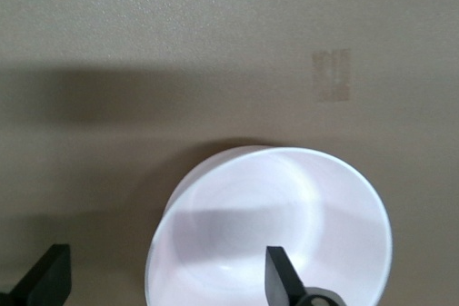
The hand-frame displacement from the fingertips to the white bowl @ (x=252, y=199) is 4.5 cm right, 1.6 cm up and 3.6 cm forward.
